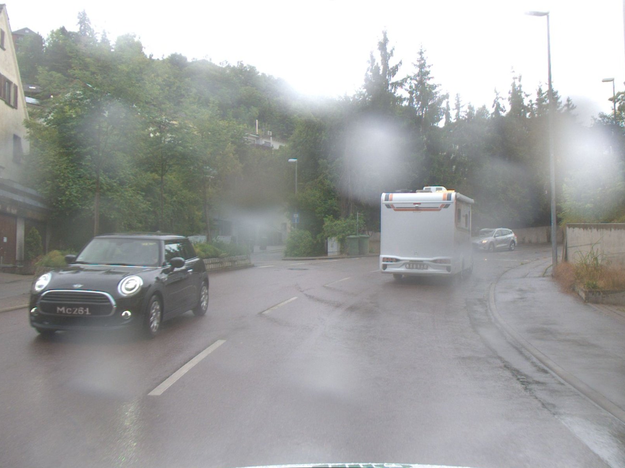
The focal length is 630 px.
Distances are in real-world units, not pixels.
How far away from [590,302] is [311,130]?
4868cm

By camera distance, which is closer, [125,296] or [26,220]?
[125,296]

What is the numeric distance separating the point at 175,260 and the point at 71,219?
2828 centimetres

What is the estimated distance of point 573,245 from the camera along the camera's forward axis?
1855 centimetres

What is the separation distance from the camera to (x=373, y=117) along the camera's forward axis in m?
40.6

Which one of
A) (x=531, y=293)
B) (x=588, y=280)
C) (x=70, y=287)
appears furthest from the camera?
(x=531, y=293)

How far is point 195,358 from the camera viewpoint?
7754mm

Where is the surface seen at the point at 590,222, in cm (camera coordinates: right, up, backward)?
(786, 32, -1766)

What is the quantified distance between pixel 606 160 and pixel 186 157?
12932 mm

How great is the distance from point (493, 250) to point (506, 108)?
58.7ft

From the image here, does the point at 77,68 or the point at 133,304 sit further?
the point at 77,68

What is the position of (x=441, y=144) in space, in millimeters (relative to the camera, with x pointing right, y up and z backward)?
(8780, 5776, -42660)

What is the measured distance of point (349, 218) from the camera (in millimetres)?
36514

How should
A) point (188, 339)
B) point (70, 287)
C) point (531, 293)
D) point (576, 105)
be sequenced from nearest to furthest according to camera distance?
1. point (70, 287)
2. point (188, 339)
3. point (531, 293)
4. point (576, 105)

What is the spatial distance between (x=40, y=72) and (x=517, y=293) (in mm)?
12879

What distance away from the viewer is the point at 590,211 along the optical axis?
1950 cm

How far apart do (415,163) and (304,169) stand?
2095cm

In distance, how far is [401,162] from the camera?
126 ft

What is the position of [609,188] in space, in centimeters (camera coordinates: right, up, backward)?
(836, 122, -1756)

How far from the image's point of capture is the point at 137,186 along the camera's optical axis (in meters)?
40.7

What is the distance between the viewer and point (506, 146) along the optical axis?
5054cm

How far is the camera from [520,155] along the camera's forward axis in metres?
49.6

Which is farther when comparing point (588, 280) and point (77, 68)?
point (77, 68)
